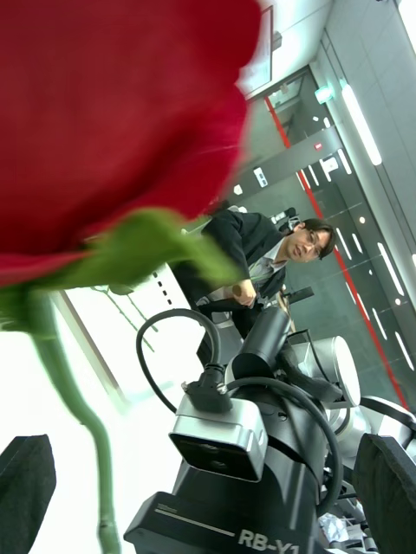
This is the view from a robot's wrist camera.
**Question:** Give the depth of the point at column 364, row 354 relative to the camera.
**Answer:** Approximately 483.4cm

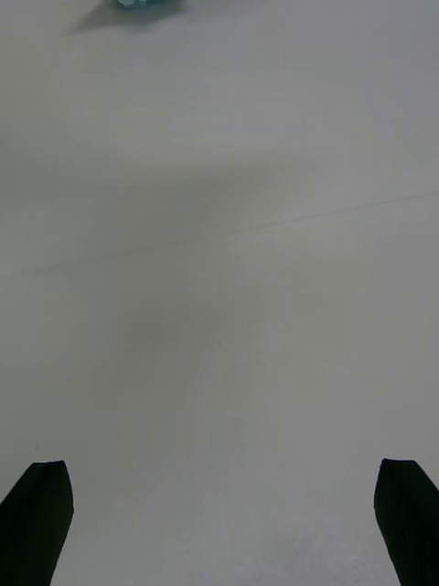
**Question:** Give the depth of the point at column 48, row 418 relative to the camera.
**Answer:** Approximately 33.6cm

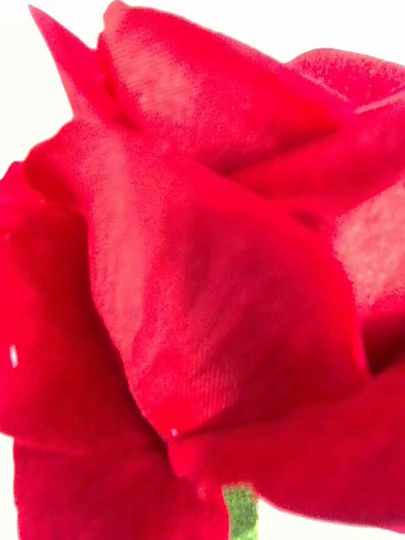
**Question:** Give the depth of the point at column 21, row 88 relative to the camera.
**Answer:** Approximately 7.6cm

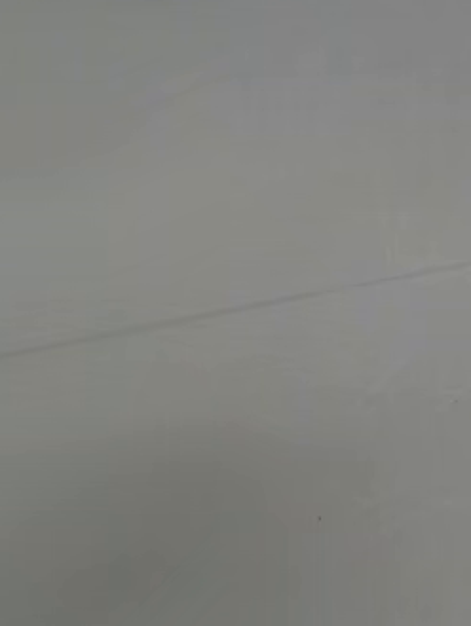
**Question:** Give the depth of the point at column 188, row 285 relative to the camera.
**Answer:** Approximately 39.8cm

